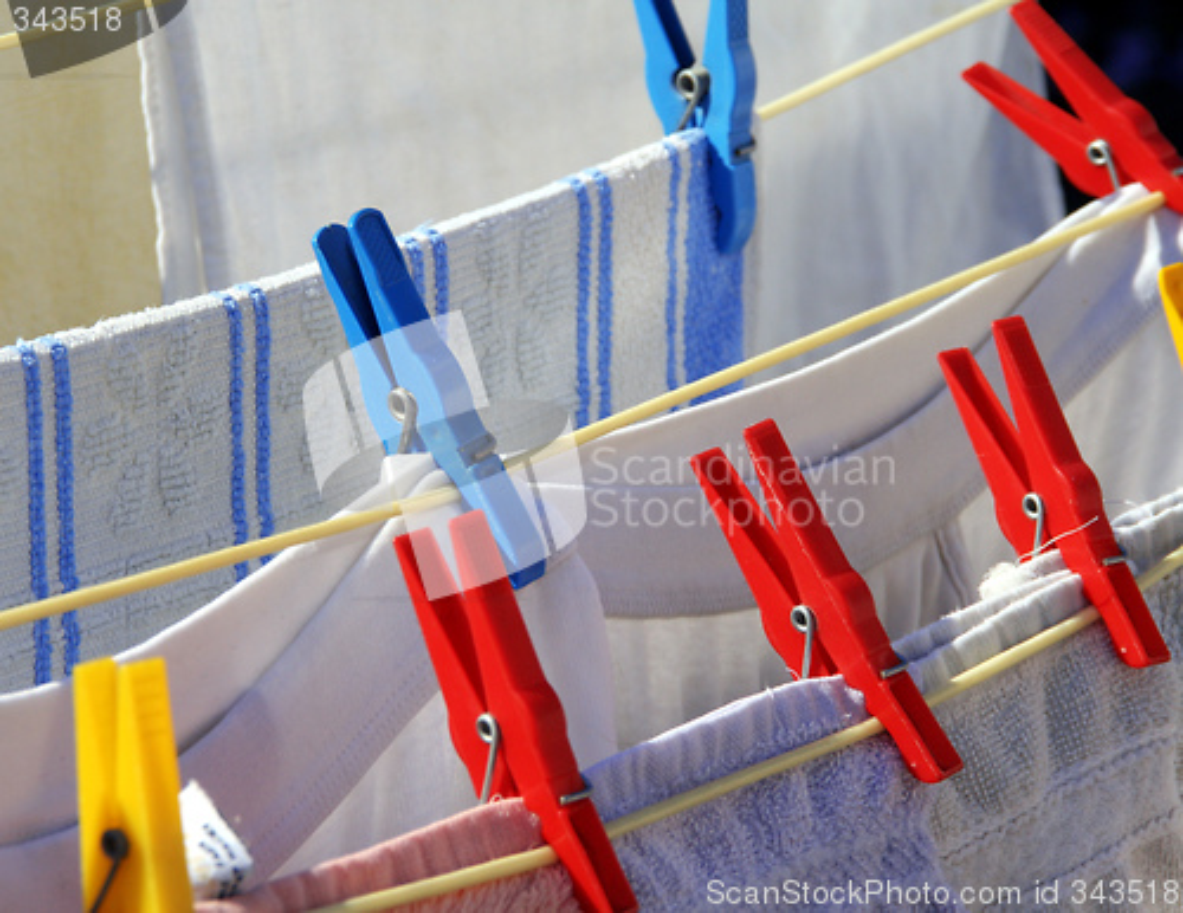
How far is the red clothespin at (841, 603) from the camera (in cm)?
75.4
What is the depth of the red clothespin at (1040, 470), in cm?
78.6
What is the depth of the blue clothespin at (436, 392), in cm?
76.4
